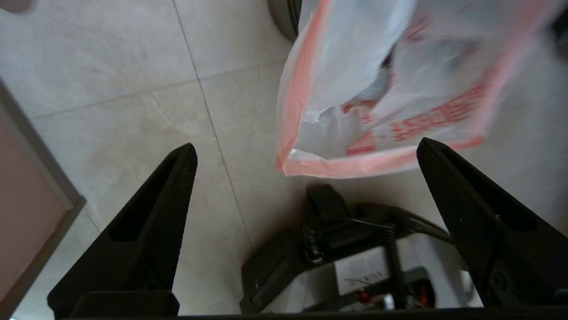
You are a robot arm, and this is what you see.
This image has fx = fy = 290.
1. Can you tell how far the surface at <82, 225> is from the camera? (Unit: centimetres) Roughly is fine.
62
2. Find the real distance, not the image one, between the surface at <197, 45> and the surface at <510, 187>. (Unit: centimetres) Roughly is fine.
100
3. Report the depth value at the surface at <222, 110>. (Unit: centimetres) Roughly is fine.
58
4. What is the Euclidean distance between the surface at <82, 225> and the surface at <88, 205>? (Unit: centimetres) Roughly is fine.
5
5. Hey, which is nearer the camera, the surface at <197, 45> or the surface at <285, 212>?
surface at <197, 45>
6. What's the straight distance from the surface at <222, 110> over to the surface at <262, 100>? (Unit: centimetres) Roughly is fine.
8
